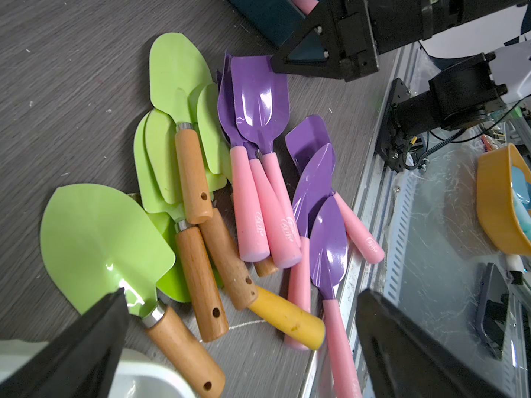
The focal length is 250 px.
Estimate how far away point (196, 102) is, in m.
0.26
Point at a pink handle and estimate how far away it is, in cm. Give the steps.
Pixel: (373, 253)
Edges: (339, 208), (379, 261)
Apparent span = √((379 − 339)² + (261 − 208)²) = 66 px
Actual span ≈ 8.0 cm
Depth = focal length × actual span / apparent span = 250 × 8.0 / 66 = 30.3 cm
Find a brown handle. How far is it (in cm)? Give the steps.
Pixel: (209, 311)
Edges: (188, 287), (214, 280)
Apparent span = √((214 − 188)² + (287 − 280)²) = 27 px
Actual span ≈ 2.0 cm
Depth = focal length × actual span / apparent span = 250 × 2.0 / 27 = 18.5 cm
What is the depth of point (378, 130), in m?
0.44
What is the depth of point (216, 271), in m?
0.21
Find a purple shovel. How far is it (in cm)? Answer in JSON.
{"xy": [261, 99], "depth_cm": 27.4}
